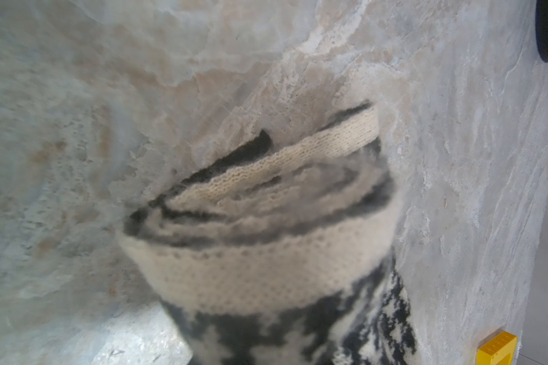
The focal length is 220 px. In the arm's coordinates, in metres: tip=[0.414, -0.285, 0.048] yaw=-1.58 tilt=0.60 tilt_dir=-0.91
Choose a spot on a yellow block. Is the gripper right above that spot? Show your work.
Yellow block: at (494, 357)
Spot straight below the gripper: (234, 296)
Gap right in the image ≈ 0.374 m
Gap up in the image ≈ -0.170 m
Image right, in the arm's axes = (cos(yaw), sin(yaw)) = (cos(-1.58), sin(-1.58)) = (-0.009, -1.000)
Image up, in the arm's axes = (-sin(yaw), cos(yaw)) = (1.000, -0.009)
Move = gap right × image right + gap up × image up = 0.374 × (-0.009, -1.000) + (-0.170) × (1.000, -0.009) = (-0.173, -0.372) m
Goal = tip + move = (0.414, -0.285) + (-0.173, -0.372) = (0.241, -0.657) m
Length of the move = √((-0.173)² + (-0.372)²) = 0.410 m
Lined up (within 0.02 m)? 0.410 ≥ 0.02, so no
